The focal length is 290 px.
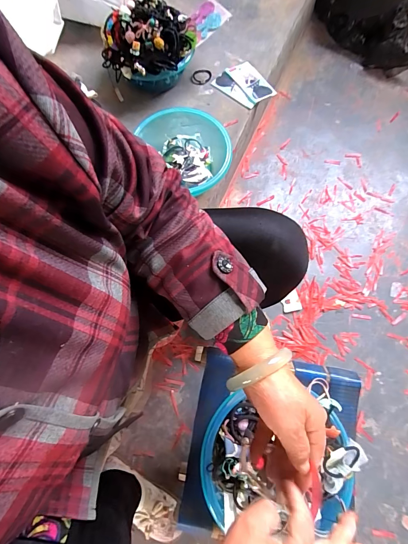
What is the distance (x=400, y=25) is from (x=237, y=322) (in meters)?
1.226

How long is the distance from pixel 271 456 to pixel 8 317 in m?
0.293

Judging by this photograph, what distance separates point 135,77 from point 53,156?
675mm

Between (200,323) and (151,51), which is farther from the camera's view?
(151,51)

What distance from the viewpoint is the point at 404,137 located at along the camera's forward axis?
0.991 meters

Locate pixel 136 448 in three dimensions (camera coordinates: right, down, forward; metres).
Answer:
(-0.169, 0.439, 0.700)

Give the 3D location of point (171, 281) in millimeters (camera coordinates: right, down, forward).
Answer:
(-36, 11, 309)

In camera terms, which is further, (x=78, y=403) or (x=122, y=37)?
(x=122, y=37)

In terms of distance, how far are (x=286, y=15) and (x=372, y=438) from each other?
120.5 centimetres

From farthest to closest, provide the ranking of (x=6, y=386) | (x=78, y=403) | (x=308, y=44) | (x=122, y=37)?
1. (x=308, y=44)
2. (x=122, y=37)
3. (x=78, y=403)
4. (x=6, y=386)

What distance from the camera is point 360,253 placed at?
34.05 inches

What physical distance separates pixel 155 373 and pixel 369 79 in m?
1.232

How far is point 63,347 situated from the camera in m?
0.207

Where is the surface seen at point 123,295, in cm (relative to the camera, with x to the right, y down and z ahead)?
(-7.8, 2.3, 27.0)

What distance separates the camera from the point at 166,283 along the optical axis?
31.4 centimetres

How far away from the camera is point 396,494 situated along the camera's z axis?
0.693 m

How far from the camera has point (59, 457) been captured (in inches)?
8.63

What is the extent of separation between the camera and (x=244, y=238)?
0.362 meters

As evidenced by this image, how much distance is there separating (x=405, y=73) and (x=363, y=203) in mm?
544

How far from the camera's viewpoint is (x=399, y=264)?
0.857 meters

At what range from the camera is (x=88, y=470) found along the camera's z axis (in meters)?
0.375

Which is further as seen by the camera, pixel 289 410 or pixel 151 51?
pixel 151 51

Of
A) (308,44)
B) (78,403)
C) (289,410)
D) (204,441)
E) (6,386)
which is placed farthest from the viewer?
(308,44)
